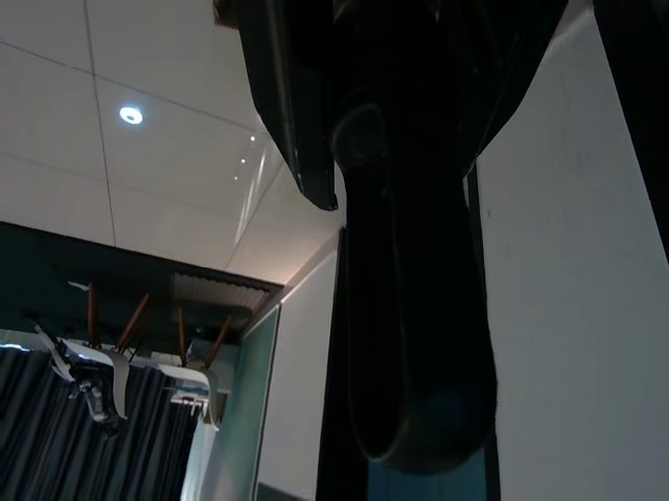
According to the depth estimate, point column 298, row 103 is 2.6 inches from the camera.
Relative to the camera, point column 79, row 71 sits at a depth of 42.3 inches.
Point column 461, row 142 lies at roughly 3.0 inches from the camera.
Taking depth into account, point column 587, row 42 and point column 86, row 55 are 44.3 inches apart.
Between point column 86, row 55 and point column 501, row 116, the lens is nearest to point column 501, row 116.
